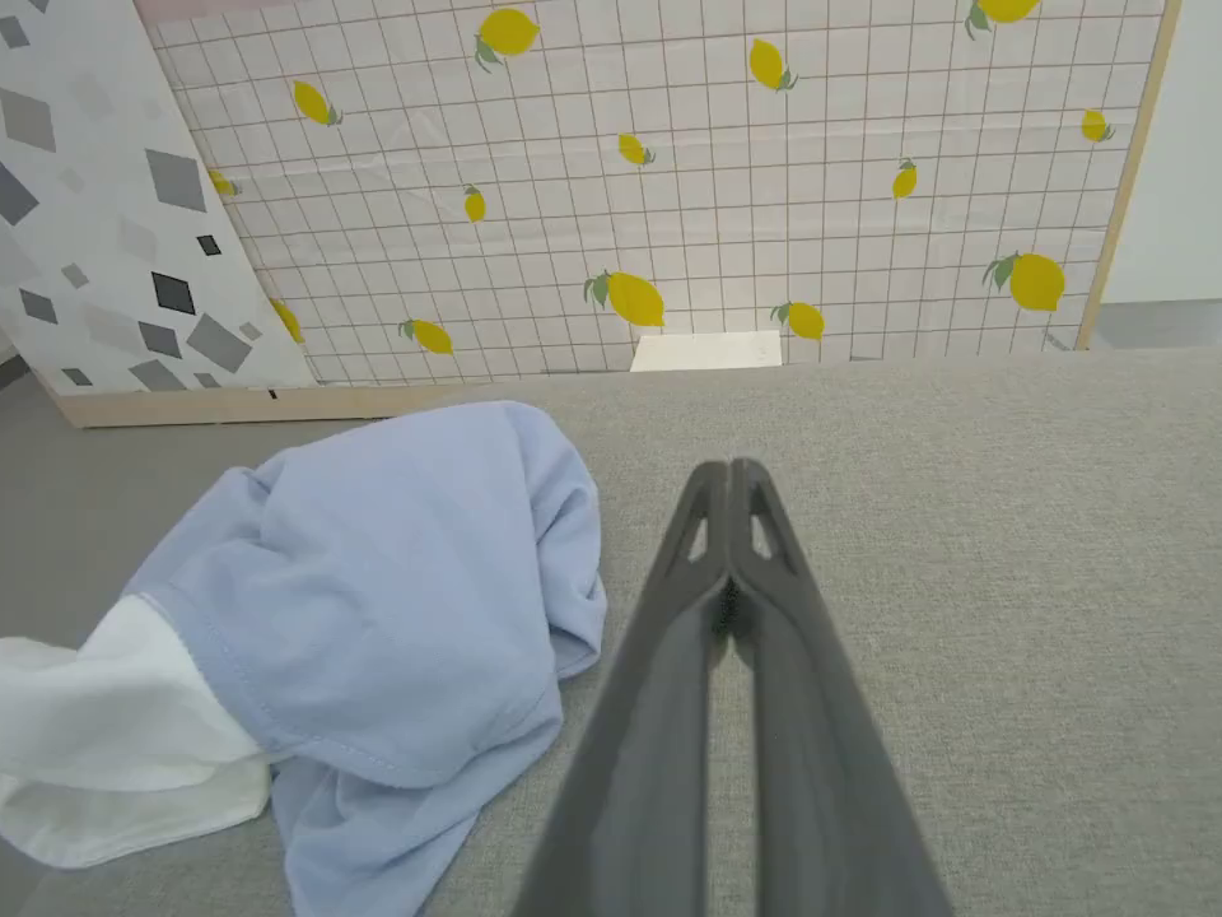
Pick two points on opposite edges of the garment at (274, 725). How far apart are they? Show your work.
Real size ≈ 24.6 cm
Endpoints: (68, 869), (597, 502)
Size in pixels = sqrt((597 - 68)^2 + (869 - 502)^2) = 644 px
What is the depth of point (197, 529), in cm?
25.7
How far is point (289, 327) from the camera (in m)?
1.010
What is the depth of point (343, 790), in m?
0.202
